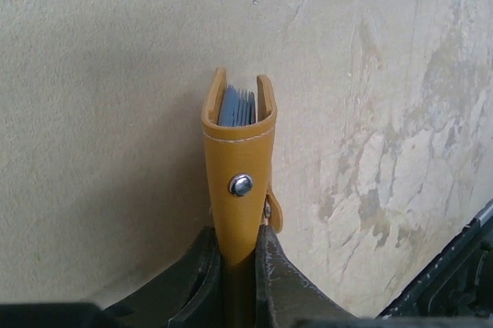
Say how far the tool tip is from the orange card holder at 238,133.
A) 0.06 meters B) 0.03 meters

A

